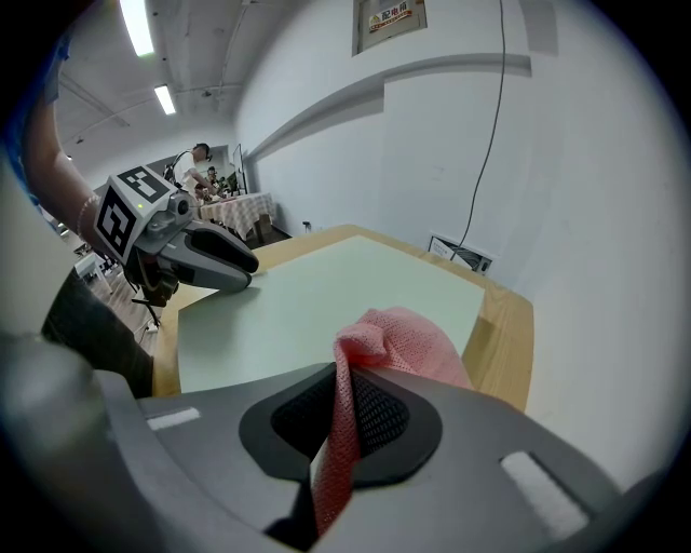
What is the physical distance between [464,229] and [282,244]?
0.701m

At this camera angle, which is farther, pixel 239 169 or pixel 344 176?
pixel 239 169

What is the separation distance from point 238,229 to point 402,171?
74.84 inches

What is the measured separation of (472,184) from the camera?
0.473 m

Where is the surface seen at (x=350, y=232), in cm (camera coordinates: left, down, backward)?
(-2.0, -15.8, -52.3)

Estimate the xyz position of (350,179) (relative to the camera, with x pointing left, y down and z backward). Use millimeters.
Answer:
(-43, -732, -1071)

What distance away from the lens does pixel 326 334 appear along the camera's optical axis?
14.0 centimetres

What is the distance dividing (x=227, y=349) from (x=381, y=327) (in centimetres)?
13.2

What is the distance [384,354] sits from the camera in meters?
0.108

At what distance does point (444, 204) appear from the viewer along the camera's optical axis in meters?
0.601

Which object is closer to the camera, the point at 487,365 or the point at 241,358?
the point at 241,358

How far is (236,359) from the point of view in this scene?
0.111 m

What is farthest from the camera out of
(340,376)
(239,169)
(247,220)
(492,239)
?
(239,169)

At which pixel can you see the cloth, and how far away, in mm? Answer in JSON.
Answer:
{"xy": [406, 335], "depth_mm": 117}

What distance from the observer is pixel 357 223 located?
1.193 meters

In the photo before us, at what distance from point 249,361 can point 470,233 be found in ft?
2.583

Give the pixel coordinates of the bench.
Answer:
(505,323)

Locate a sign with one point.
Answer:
[388,17]

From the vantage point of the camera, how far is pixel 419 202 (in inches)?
27.16

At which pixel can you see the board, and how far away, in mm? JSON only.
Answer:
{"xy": [323, 298], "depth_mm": 171}

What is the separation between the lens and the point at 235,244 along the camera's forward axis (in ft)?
0.619
